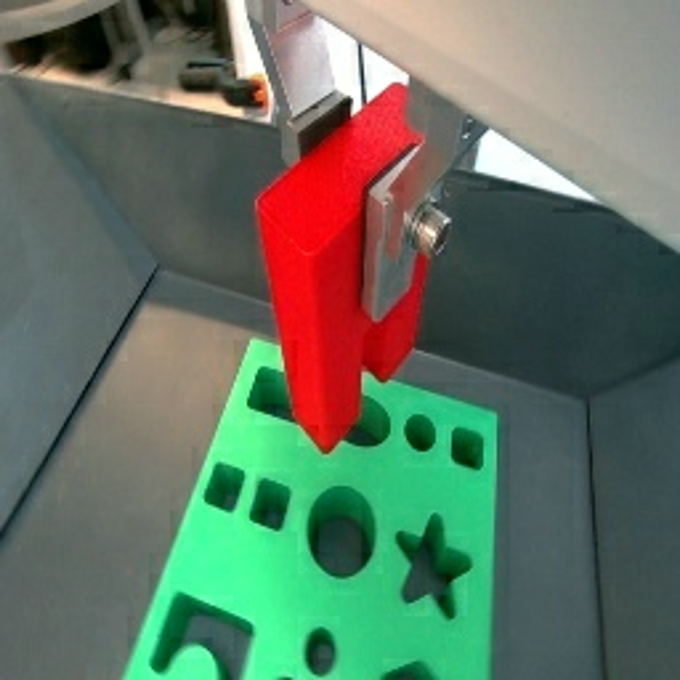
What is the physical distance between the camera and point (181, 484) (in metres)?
0.380

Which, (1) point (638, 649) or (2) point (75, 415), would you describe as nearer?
(1) point (638, 649)

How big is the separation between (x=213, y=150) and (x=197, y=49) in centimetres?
197.5

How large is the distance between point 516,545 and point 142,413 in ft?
1.191

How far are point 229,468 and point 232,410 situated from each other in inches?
1.53

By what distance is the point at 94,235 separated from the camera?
45.4 centimetres

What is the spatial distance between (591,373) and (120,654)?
0.455m

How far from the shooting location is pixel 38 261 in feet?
1.355

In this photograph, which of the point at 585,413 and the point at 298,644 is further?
the point at 585,413

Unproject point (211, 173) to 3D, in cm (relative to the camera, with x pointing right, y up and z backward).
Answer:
(-12.4, 12.8, -42.4)

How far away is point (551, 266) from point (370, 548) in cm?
24.4

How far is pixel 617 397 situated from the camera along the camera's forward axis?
39.5cm

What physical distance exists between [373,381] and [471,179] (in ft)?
0.514

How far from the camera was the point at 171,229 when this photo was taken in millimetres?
471

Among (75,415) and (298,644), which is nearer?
(298,644)

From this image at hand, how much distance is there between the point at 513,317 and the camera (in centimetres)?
40.1

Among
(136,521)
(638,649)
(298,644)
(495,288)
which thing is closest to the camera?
(298,644)

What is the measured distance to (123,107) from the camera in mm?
418

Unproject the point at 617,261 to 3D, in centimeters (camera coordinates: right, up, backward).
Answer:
(24.3, 5.0, -35.0)

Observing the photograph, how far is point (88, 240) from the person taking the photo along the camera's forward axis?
0.450 meters

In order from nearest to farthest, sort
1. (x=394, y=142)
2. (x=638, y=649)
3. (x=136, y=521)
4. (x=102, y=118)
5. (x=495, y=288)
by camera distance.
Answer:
(x=394, y=142)
(x=638, y=649)
(x=136, y=521)
(x=495, y=288)
(x=102, y=118)

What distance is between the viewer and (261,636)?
0.280 m

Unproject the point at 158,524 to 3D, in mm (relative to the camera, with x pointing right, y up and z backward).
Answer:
(-154, -122, -363)
